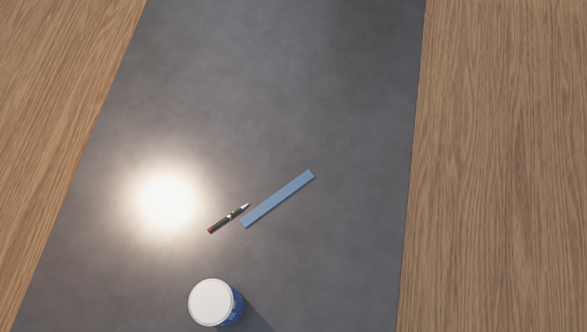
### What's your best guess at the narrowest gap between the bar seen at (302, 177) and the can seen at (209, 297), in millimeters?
105

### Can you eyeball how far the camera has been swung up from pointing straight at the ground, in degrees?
21

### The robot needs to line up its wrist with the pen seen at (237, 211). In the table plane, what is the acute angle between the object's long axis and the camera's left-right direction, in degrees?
36

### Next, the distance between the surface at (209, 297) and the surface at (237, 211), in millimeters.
196

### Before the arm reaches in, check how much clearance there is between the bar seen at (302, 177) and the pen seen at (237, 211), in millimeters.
11

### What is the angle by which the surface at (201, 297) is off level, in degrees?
0

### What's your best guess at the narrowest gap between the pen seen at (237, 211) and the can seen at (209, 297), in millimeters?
98

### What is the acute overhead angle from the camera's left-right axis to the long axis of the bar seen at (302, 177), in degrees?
38

